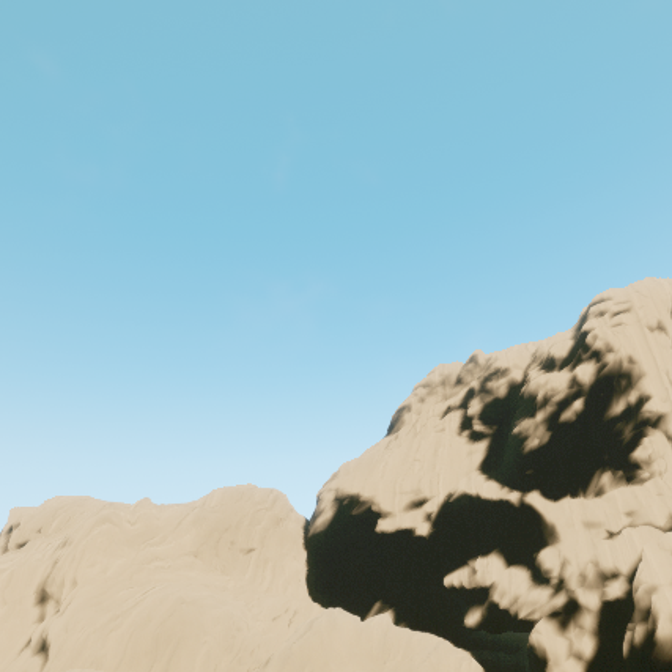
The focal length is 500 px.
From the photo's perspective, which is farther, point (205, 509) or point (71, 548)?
point (205, 509)

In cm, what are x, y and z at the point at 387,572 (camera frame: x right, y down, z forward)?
(475, 2095, 4333)

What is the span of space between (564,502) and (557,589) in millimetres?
6393

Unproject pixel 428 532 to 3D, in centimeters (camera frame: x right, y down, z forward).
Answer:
(791, 1660, 4084)

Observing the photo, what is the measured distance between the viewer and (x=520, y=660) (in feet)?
105

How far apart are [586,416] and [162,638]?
31397 millimetres

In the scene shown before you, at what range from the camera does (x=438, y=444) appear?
48.4 m

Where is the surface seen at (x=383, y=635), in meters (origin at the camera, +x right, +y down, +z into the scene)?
(3.33, 20.35, 33.19)

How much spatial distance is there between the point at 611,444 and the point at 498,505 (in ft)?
31.6

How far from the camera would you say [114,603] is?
3286 centimetres

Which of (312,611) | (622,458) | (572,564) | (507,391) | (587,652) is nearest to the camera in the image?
(587,652)

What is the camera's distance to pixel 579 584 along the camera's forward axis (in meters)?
28.5

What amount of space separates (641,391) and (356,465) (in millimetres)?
27548

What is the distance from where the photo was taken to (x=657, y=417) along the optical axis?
3337cm

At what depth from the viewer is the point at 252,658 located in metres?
34.7

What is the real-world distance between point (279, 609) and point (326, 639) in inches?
387

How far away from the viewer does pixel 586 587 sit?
28171mm

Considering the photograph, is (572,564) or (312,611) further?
(312,611)

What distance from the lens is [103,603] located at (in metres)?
32.9

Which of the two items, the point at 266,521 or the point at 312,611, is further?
the point at 266,521

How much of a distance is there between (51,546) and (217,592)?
1338 centimetres

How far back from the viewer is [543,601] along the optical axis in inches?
1168

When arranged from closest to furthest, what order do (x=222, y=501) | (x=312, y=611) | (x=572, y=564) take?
(x=572, y=564) → (x=312, y=611) → (x=222, y=501)
